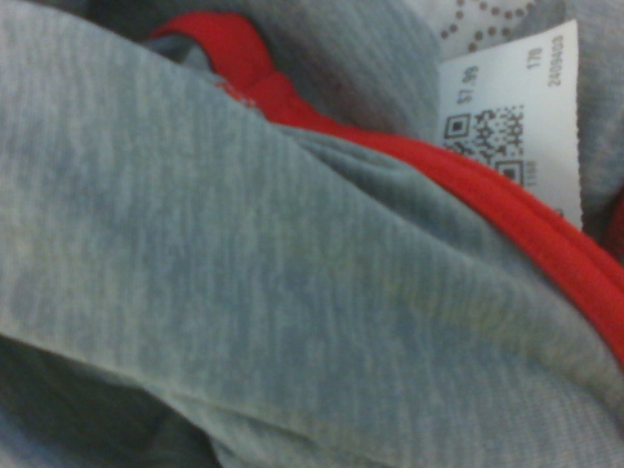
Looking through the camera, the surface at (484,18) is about 16 centimetres away.
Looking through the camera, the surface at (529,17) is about 16 centimetres away.
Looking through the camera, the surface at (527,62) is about 14 centimetres away.
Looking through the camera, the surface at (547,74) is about 14 centimetres away.
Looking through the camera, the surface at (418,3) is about 16 centimetres away.
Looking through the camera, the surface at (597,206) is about 15 centimetres away.
